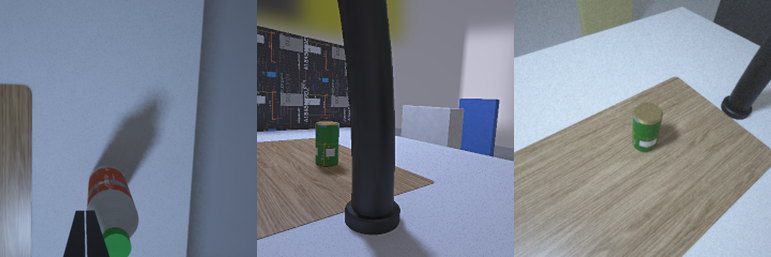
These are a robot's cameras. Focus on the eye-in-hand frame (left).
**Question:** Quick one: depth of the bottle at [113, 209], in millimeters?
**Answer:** About 301 mm from the camera.

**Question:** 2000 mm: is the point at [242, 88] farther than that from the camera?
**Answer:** no

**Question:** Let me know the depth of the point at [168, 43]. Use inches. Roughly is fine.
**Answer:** Somewhere near 17 in.

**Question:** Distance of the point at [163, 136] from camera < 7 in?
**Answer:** no

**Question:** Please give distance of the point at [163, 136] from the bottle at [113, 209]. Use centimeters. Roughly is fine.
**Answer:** That's roughly 19 cm.

